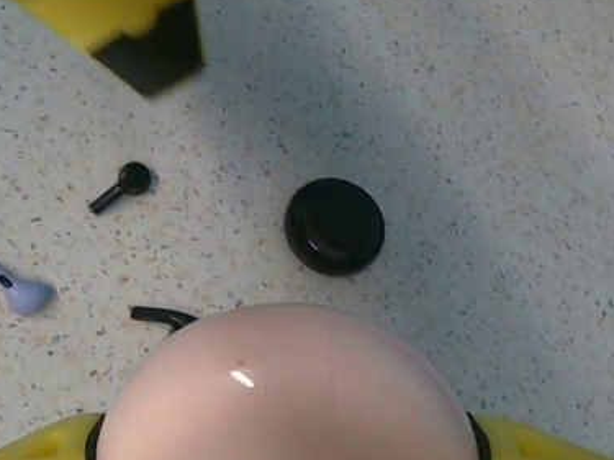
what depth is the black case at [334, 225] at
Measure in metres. About 0.301 meters.
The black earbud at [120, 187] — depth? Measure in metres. Its depth is about 0.290 meters.
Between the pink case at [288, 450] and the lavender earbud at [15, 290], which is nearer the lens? The pink case is nearer.
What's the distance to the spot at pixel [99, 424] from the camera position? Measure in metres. 0.086 meters.
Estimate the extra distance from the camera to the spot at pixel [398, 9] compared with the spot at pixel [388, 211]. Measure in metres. 0.075 meters.
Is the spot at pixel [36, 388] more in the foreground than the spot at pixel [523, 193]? yes
